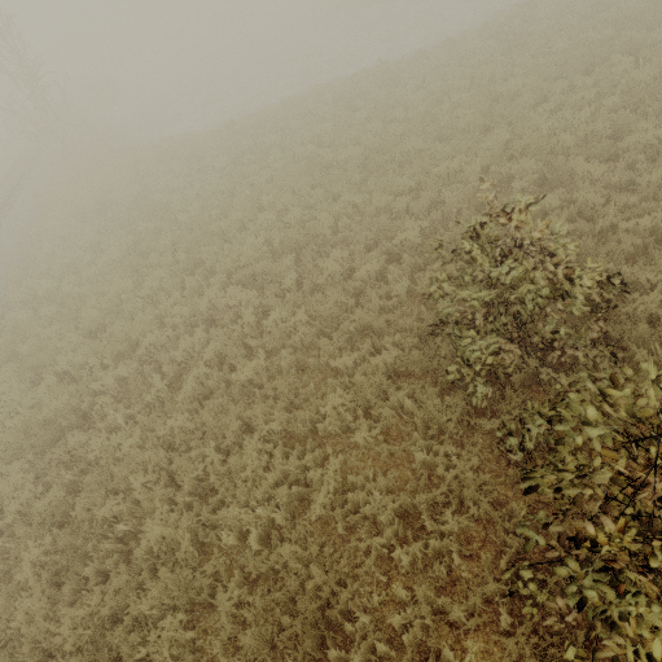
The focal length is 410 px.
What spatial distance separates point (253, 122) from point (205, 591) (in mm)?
16295

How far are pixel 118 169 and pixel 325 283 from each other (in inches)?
586

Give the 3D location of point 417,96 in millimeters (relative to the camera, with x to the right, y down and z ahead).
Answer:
(2807, -7634, 12980)

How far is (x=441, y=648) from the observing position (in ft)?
14.2

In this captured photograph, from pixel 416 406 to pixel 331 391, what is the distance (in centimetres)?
152

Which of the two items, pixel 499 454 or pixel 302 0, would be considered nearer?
pixel 499 454

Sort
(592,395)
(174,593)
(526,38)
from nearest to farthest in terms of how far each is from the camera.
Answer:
(592,395) → (174,593) → (526,38)

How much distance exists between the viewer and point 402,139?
459 inches

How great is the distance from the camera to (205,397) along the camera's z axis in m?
7.74

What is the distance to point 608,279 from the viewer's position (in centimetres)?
467

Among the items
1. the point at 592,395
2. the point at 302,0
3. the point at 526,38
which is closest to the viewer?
the point at 592,395

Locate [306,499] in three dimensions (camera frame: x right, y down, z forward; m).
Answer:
(-0.35, 2.28, 5.85)

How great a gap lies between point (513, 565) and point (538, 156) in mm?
8130

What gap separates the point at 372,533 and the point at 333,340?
295 cm

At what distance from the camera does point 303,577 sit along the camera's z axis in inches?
195

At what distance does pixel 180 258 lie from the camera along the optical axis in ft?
36.4

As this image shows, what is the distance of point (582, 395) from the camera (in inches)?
139

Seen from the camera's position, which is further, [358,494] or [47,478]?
[47,478]

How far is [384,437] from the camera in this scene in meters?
6.09

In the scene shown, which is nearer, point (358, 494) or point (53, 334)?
point (358, 494)

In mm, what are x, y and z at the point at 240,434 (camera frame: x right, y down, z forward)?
(-1440, 1612, 6652)
